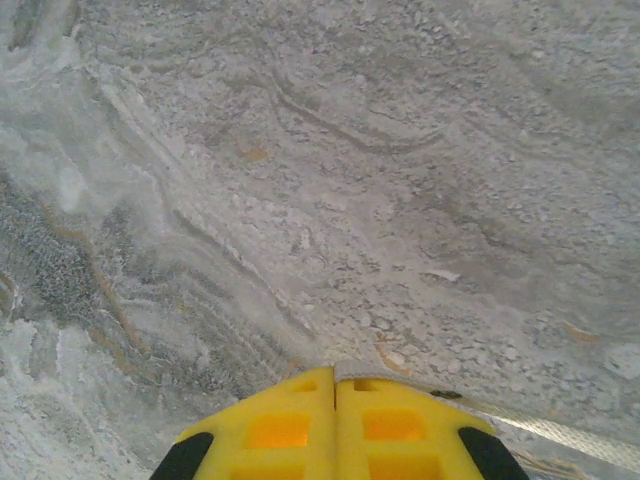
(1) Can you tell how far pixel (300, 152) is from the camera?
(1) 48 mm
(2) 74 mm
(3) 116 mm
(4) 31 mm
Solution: 3
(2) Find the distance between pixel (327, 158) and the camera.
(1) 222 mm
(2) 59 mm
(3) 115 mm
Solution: 3
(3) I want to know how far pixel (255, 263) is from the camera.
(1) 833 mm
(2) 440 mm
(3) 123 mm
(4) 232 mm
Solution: 3
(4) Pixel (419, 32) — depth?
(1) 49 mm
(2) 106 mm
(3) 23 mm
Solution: 2
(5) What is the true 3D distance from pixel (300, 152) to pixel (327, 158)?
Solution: 8 mm
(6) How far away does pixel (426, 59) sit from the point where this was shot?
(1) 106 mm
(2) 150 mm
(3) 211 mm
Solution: 1
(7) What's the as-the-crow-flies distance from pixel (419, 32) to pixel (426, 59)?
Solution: 8 mm
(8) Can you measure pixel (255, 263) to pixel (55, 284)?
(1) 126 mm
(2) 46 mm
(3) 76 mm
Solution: 3
